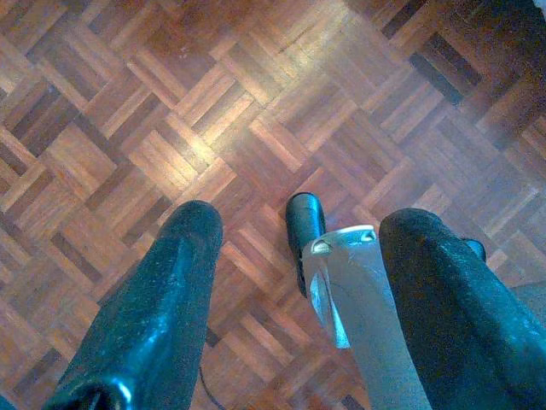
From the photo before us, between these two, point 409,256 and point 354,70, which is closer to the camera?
point 409,256

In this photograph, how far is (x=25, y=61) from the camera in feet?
2.157

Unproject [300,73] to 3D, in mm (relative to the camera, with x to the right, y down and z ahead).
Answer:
(54, -251, 645)

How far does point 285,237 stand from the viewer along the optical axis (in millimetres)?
666

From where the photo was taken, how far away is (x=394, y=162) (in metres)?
0.652

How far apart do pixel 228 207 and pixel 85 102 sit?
1.115ft

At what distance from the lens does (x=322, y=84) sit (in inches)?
25.40

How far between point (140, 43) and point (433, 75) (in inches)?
22.00

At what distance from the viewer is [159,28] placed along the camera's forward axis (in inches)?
25.38

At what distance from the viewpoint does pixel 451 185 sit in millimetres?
654

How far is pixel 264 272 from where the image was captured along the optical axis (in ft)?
2.197

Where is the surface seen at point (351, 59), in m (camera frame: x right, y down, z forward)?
(0.150, -0.275, 0.640)

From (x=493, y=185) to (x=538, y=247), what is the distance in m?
0.151

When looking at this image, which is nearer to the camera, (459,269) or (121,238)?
(459,269)

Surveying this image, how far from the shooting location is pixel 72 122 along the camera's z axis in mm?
660

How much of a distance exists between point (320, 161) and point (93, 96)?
0.453 metres

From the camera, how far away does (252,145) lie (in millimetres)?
650

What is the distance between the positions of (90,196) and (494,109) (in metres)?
0.792

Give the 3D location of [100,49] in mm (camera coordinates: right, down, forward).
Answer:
(-326, -298, 648)

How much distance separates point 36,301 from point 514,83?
40.19 inches
